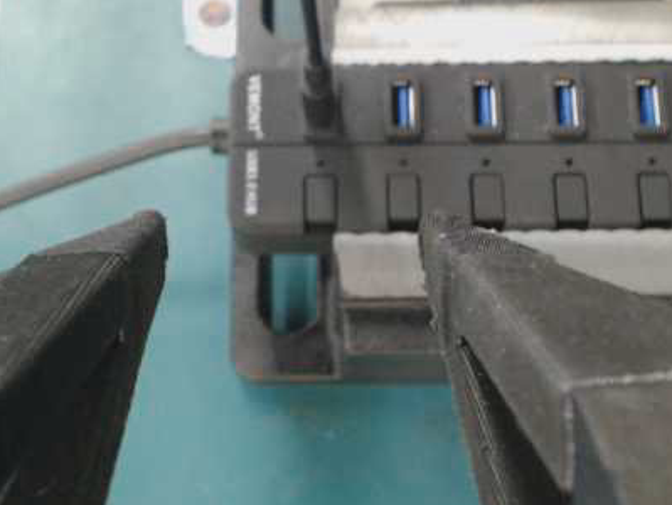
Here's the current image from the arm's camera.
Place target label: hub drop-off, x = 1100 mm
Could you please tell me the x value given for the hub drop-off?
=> 1100 mm
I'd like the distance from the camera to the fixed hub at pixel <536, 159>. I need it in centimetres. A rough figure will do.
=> approx. 27 cm
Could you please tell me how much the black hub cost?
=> The photo can't show its price.
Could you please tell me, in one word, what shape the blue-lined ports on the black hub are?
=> Rectangular
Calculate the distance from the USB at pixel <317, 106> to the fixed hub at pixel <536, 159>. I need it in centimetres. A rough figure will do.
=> approx. 6 cm
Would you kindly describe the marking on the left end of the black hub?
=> White printed lettering
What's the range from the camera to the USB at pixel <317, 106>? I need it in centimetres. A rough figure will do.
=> approx. 27 cm
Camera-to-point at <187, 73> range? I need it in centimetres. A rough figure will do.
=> approx. 34 cm
